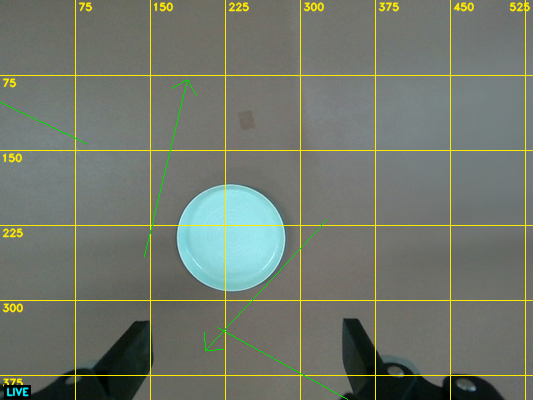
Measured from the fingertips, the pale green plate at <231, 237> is 405 millimeters away.
